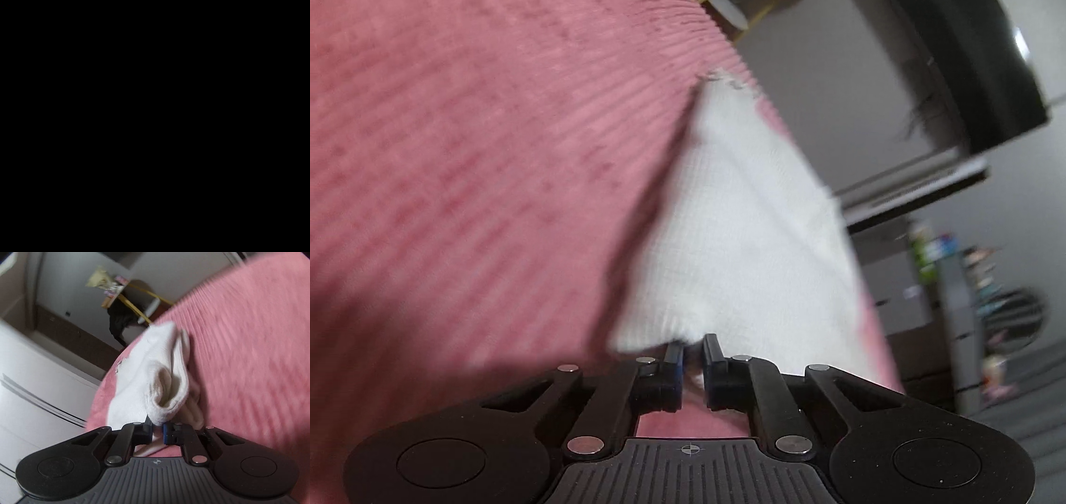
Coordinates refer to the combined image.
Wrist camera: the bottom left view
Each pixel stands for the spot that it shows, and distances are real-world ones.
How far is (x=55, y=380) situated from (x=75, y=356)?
1.933 m

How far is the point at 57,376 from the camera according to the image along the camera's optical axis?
116.9 centimetres

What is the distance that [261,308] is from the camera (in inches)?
5.44

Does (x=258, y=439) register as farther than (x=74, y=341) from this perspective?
No

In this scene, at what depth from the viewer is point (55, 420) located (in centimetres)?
103.7

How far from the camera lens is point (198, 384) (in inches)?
7.28

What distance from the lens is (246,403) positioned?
0.123 meters

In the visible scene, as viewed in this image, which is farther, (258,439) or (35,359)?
(35,359)

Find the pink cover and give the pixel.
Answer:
(242, 358)

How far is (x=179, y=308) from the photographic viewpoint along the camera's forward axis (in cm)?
32.7

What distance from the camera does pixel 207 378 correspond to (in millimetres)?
179

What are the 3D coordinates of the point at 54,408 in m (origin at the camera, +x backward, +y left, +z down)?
(-1.063, 0.932, 0.231)

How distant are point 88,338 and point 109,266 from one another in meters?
1.420

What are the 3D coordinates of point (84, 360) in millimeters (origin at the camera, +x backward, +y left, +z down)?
(-2927, 1607, -513)

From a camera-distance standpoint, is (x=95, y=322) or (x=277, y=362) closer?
(x=277, y=362)

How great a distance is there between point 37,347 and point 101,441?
1604 millimetres

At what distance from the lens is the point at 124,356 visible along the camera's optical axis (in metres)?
0.509

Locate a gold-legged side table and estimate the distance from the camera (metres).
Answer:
(131,306), 1.296 metres

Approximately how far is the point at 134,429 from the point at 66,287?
7.618ft
